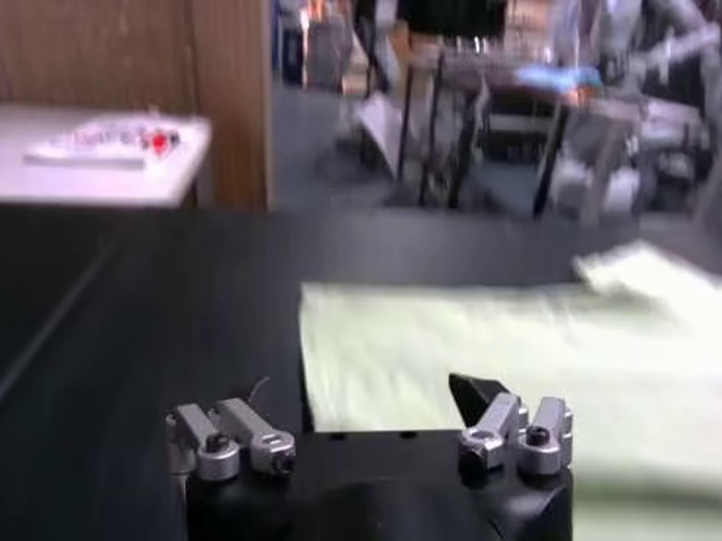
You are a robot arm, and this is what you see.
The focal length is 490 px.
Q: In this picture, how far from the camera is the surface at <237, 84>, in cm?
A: 108.8 centimeters
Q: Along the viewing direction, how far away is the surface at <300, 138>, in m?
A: 4.003 meters
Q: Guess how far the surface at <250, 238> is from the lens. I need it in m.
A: 0.591 meters
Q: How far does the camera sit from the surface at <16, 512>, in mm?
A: 264 millimeters
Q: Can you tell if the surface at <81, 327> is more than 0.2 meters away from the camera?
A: yes
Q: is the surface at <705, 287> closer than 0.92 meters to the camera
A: yes
